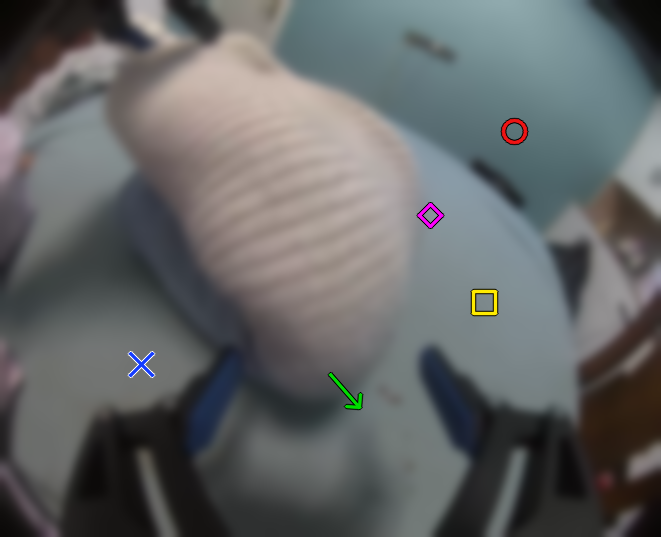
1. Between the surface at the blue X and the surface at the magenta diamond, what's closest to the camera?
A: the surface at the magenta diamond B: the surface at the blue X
B: the surface at the blue X
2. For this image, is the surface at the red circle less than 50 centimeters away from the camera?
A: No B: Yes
A: No
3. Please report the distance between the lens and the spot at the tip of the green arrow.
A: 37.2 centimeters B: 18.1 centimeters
B: 18.1 centimeters
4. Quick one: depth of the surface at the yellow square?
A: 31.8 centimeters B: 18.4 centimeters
A: 31.8 centimeters
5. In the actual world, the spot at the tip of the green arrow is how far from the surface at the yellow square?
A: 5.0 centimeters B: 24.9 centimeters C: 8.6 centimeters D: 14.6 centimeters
B: 24.9 centimeters
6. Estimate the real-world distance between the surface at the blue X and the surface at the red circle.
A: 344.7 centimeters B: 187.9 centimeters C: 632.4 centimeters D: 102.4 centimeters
B: 187.9 centimeters
